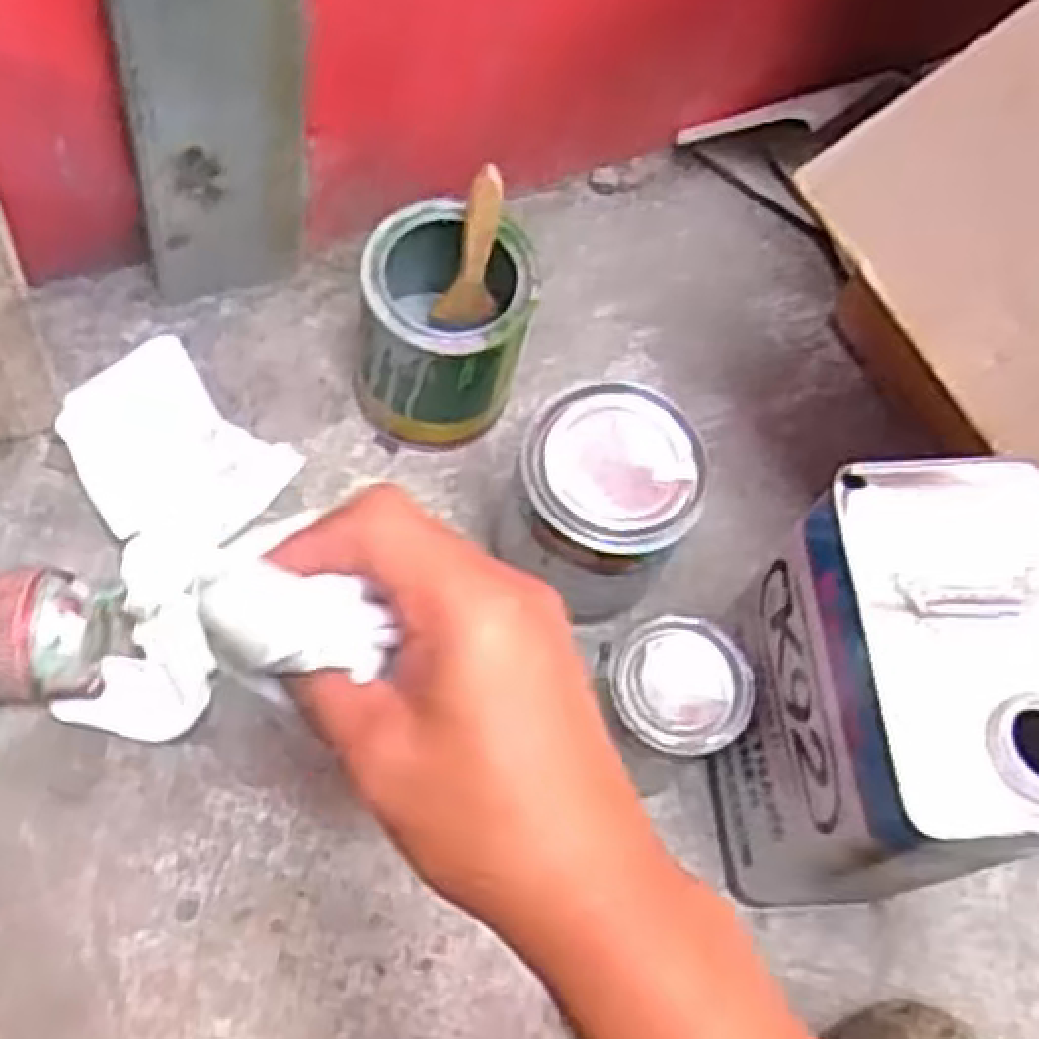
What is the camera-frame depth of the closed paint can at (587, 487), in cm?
76.2
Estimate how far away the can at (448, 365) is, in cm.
80.9
